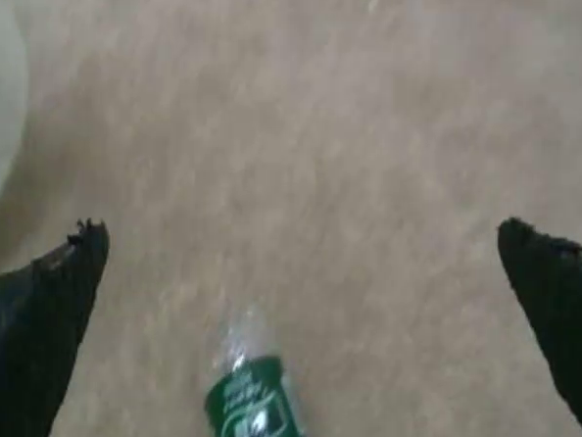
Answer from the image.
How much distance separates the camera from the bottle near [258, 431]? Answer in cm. Somewhere near 28.4 centimeters.
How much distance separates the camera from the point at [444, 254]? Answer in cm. Somewhere near 42.9 centimeters.
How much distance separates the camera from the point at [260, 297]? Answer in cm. Somewhere near 39.7 centimeters.
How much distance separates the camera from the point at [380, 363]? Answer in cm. Somewhere near 37.6 centimeters.
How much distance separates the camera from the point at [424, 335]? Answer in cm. Somewhere near 39.0 centimeters.
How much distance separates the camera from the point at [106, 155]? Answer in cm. Somewhere near 46.1 centimeters.
